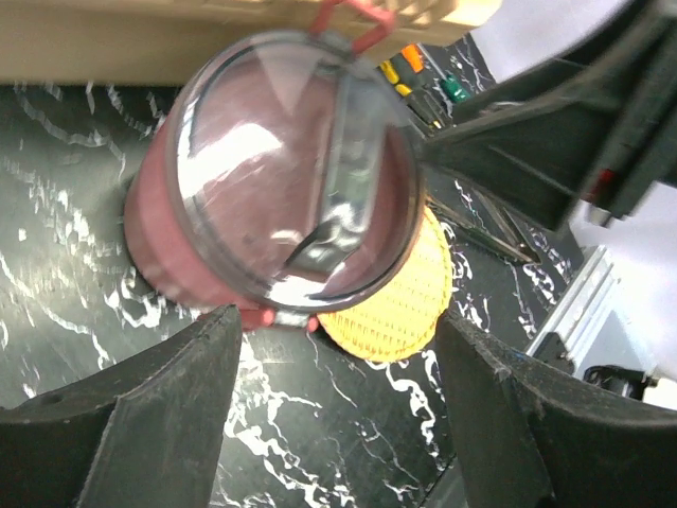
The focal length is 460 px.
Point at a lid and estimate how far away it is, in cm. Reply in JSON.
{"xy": [297, 189], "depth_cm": 22.0}
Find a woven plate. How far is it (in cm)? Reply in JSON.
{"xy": [384, 328], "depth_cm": 45.2}
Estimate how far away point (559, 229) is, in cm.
21.4
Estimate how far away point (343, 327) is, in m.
0.42
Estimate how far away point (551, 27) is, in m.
0.56
